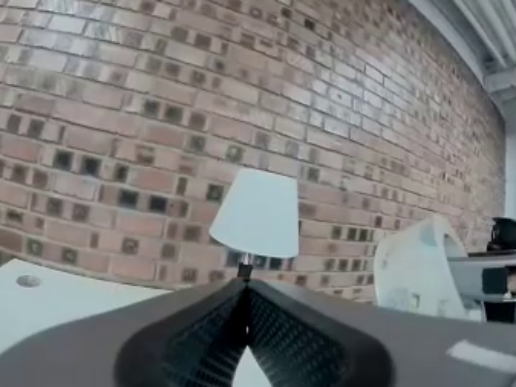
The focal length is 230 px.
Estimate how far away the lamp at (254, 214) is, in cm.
46.5
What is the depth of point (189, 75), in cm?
60.7
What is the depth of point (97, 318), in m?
0.062
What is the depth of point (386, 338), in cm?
5.1
